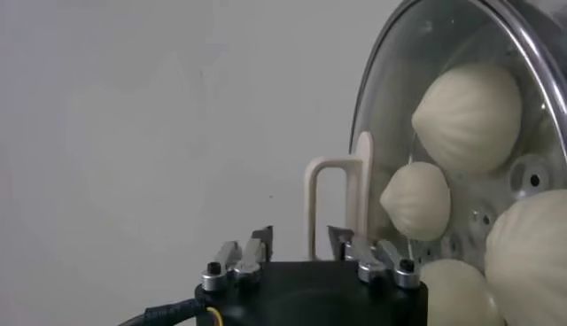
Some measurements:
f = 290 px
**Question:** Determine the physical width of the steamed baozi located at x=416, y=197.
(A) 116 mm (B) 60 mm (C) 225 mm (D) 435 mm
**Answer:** B

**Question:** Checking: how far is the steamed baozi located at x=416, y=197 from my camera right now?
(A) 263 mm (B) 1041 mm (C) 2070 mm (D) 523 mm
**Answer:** A

